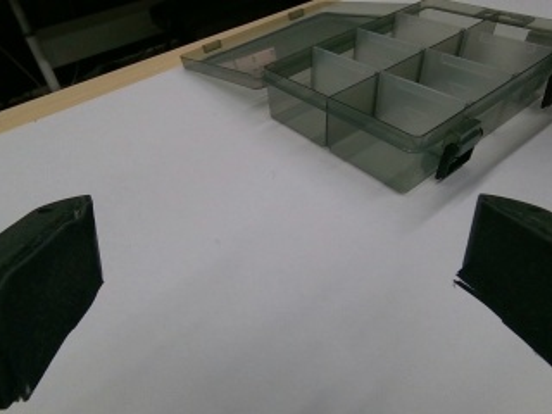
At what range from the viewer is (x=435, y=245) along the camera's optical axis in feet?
0.647

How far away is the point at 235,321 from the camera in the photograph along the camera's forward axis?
0.172 metres

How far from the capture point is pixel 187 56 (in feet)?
1.214

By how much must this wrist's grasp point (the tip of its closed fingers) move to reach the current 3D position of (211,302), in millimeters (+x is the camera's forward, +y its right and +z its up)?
(66, -35, -39)

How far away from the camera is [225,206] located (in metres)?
0.227

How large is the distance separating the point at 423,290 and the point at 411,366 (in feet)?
0.126

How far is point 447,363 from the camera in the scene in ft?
0.505

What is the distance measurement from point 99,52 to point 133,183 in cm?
150.8

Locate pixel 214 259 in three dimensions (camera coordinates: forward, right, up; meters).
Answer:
(0.199, -0.033, -0.028)

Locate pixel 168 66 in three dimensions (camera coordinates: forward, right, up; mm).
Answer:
(433, -127, 165)

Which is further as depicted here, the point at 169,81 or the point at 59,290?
the point at 169,81

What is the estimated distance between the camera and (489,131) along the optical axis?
10.23 inches

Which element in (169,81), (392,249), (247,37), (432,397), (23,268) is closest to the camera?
(23,268)

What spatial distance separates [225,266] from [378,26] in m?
0.251

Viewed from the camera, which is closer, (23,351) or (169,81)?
(23,351)

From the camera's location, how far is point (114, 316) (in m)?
0.176

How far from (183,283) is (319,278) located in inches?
2.70

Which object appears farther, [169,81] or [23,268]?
[169,81]

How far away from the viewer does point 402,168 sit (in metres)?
0.215

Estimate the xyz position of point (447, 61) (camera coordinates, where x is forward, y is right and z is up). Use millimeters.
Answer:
(263, 118, 100)

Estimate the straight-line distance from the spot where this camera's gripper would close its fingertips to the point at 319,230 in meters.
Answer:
0.098

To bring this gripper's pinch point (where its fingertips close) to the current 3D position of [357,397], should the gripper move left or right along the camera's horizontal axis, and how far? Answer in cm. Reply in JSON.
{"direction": "right", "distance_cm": 2.8}

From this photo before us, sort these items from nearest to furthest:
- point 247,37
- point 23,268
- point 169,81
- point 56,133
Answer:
point 23,268, point 56,133, point 169,81, point 247,37

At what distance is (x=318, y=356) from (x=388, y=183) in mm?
116

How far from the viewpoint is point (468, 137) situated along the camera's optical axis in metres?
0.214

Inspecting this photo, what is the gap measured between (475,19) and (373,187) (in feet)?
0.670

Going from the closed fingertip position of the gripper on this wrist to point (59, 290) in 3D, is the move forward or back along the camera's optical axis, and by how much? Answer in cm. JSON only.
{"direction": "back", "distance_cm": 4.4}
